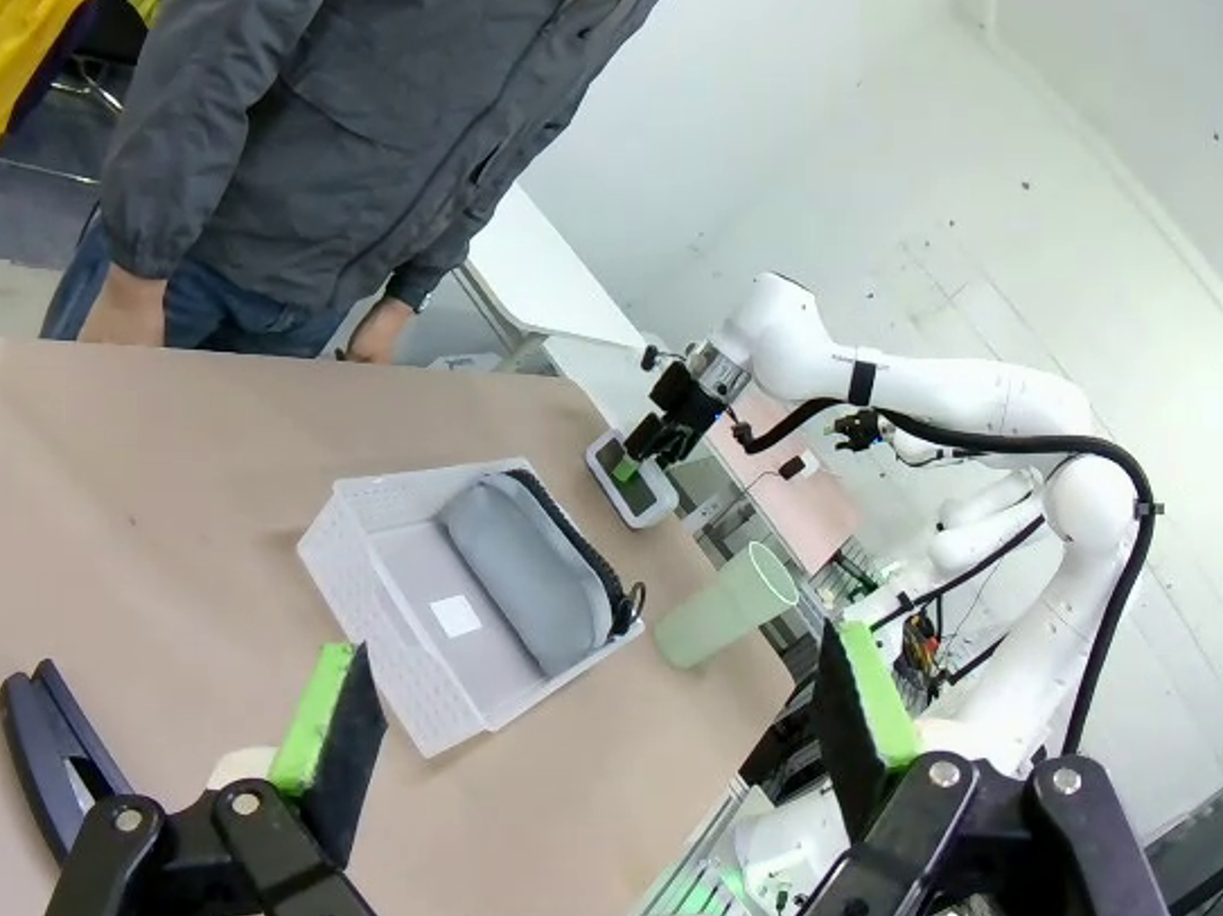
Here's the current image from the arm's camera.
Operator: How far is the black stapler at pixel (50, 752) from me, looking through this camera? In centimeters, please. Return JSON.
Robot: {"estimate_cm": 33.9}
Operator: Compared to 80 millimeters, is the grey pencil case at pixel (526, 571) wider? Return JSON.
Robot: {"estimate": true}
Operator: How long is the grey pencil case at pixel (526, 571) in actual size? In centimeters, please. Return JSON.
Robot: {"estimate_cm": 18.9}
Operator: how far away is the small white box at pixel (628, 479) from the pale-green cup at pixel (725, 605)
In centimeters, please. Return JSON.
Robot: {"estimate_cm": 25.0}
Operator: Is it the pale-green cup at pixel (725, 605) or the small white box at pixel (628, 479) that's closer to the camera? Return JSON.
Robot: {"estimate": "pale-green cup"}
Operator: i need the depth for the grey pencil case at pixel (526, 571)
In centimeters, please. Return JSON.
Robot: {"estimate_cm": 69.9}
